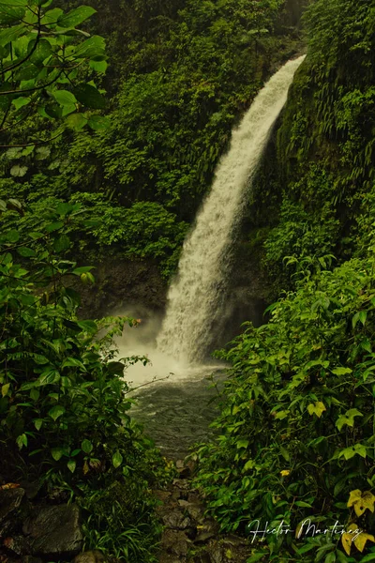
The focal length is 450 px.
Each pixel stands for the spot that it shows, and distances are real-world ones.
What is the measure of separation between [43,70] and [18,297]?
4.67ft

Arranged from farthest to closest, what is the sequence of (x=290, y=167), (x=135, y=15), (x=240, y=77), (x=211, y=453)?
1. (x=135, y=15)
2. (x=240, y=77)
3. (x=290, y=167)
4. (x=211, y=453)

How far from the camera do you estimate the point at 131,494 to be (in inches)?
122

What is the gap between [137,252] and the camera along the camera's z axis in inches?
463

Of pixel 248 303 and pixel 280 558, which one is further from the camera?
pixel 248 303

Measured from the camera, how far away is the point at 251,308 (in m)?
9.28

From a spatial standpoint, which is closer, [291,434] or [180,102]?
[291,434]

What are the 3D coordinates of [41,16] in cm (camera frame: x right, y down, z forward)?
(-46, -83, 140)

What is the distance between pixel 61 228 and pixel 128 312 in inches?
371

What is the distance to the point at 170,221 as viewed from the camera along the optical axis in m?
11.6

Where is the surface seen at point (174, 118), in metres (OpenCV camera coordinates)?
(-0.36, -4.64, 12.74)

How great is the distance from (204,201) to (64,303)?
919 centimetres

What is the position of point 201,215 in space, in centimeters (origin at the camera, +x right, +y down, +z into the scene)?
(34, -167, 1128)

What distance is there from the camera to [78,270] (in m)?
2.34

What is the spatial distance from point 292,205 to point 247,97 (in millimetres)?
4622

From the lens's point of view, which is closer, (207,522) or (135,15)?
(207,522)

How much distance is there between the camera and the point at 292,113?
9297 mm

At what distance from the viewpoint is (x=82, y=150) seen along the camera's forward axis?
13.6m

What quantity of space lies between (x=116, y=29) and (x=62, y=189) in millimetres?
6639

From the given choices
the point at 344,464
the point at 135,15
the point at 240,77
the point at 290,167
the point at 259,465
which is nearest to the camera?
the point at 344,464

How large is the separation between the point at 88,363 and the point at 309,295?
5.70ft

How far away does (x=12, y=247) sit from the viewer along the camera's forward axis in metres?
2.03

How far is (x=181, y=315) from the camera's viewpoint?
10.4 metres
